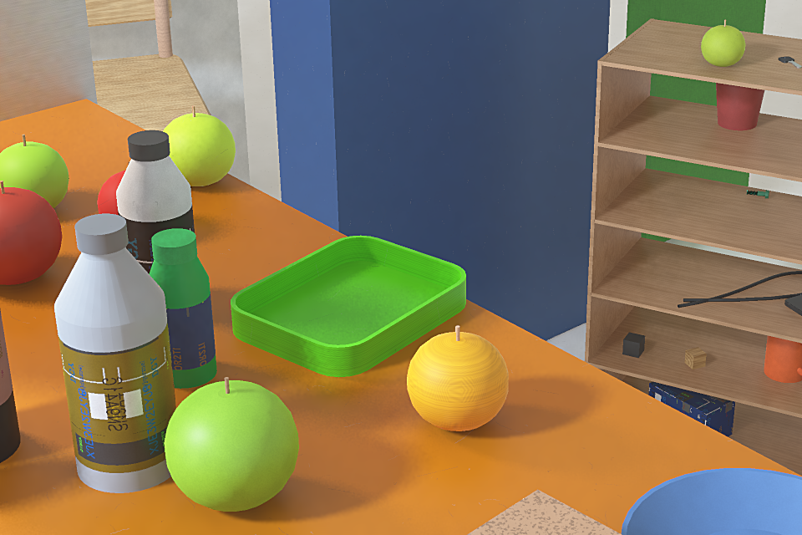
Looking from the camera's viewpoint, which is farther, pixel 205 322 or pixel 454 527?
pixel 205 322

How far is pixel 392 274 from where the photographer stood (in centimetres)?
117.4

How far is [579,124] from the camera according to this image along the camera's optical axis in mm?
2688

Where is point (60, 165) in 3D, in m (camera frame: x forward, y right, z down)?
(1.279, -0.295, -0.088)

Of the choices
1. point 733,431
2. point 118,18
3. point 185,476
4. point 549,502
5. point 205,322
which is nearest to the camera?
point 549,502

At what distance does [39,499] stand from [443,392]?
0.261 meters

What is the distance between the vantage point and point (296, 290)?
1153 mm

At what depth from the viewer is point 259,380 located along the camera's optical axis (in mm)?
1038

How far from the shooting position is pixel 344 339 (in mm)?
1082

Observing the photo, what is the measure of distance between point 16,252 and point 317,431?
1.023 ft

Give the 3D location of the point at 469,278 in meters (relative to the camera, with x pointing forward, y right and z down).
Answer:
(2.639, 0.123, 0.020)

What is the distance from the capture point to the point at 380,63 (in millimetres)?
2329

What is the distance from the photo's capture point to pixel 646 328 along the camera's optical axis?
102.27 inches

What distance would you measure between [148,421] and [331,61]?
1423mm

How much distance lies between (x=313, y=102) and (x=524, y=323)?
685 mm

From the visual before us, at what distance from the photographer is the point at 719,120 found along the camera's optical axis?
93.22 inches

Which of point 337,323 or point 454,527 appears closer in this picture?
point 454,527
